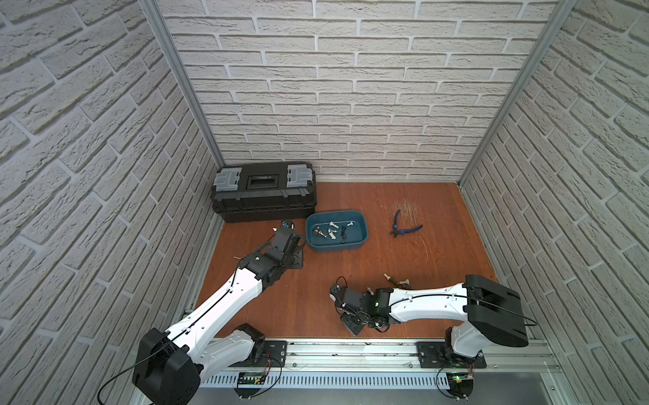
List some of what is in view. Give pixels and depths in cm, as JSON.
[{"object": "blue handled pliers", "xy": [395, 232], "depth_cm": 103.2}, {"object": "teal plastic storage tray", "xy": [327, 231], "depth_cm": 102.4}, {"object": "aluminium mounting rail", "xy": [303, 355], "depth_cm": 76.8}, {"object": "black plastic toolbox", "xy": [255, 192], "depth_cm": 94.1}]
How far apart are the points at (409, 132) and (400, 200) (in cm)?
30.7
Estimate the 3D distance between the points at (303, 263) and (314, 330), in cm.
24.9
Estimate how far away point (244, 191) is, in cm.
94.6
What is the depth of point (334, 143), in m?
1.10
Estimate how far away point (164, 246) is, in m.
0.80
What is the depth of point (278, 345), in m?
0.77
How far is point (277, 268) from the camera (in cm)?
57.6
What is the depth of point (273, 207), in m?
0.98
